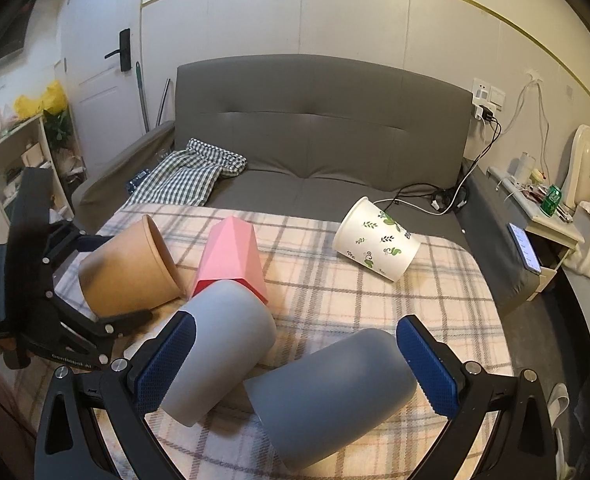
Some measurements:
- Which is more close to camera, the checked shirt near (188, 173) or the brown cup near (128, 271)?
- the brown cup
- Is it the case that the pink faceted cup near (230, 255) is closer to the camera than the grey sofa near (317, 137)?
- yes
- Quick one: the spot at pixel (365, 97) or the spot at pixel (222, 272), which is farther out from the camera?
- the spot at pixel (365, 97)
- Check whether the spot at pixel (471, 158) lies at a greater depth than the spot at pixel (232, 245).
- yes
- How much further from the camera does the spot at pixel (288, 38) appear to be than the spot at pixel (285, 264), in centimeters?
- 39.2 centimeters
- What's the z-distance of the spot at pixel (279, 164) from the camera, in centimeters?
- 86.2 centimeters
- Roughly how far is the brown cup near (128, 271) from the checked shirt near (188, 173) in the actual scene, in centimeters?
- 63.1 centimeters
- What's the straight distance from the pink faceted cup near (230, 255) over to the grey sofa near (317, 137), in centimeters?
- 70.4 centimeters
